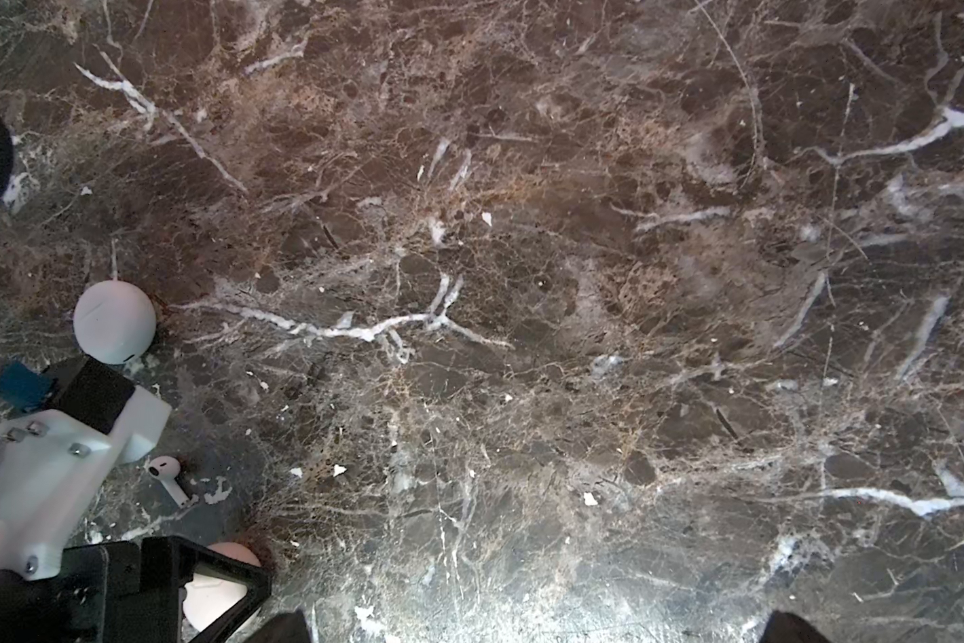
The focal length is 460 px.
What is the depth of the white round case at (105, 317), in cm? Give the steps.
Actual span ≈ 5.0 cm
Opposite edges: (77, 303), (152, 341)
Span in pixels = √((152 - 77)² + (341 - 303)²) = 84 px
Depth = focal length × actual span / span in pixels = 460 × 5.0 / 84 = 27.4 cm
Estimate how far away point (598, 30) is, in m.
0.252
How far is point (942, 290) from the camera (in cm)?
21.7
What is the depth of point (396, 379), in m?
0.268
